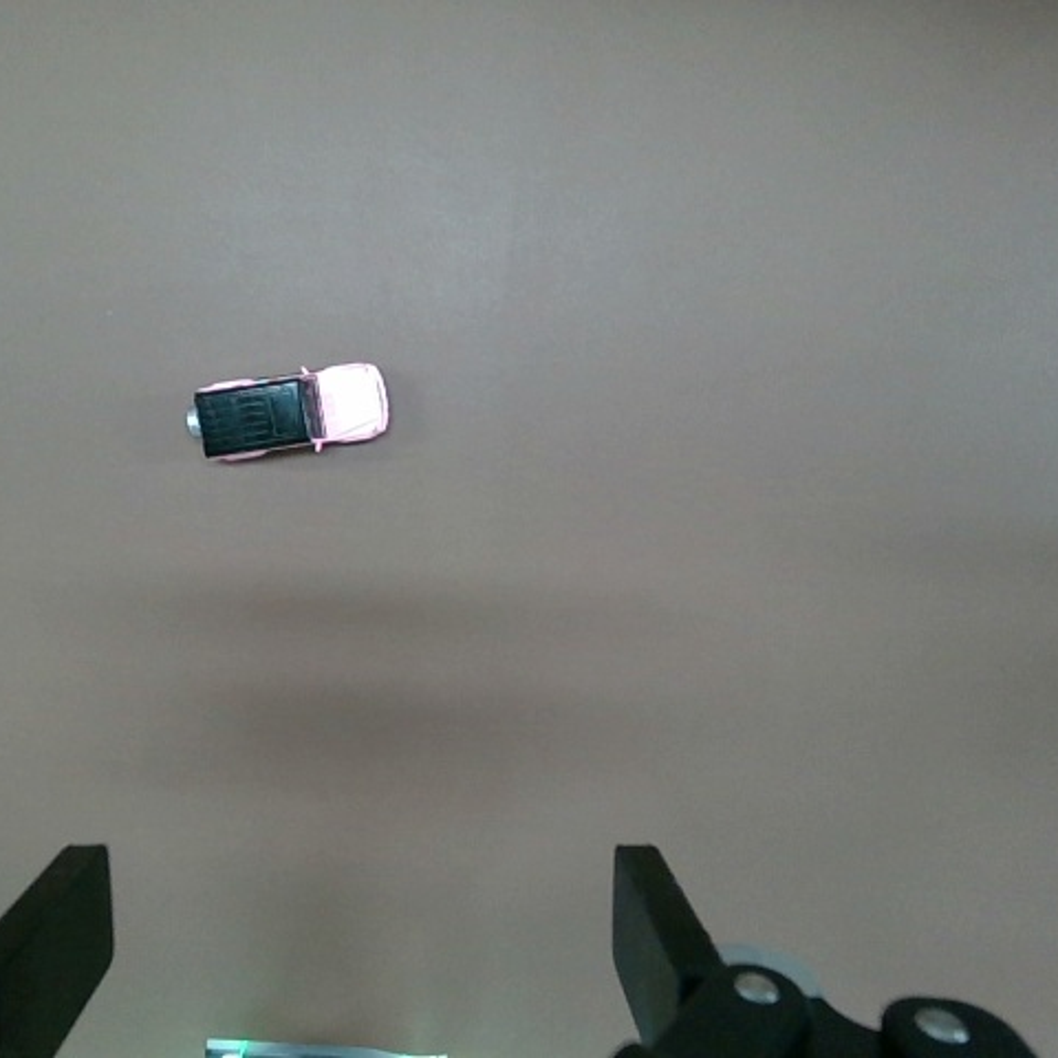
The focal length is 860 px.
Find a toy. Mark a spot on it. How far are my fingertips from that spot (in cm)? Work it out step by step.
Where the fingertips would meet: at (365, 861), depth: about 16.4 cm
Toy: at (336, 406), depth: about 57.2 cm
Forward = object depth - fingertip depth = 57.2 - 16.4 = 40.8 cm
Right of the fingertips: about -4.5 cm
Down from the fingertips: about -15.0 cm
Total distance = sqrt(forward^2 + right^2 + down^2) = sqrt(40.8^2 + (-4.5)^2 + (-15.0)^2) = 43.7 cm
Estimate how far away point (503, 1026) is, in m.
0.685
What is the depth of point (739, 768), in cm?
64.6
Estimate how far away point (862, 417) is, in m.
0.600
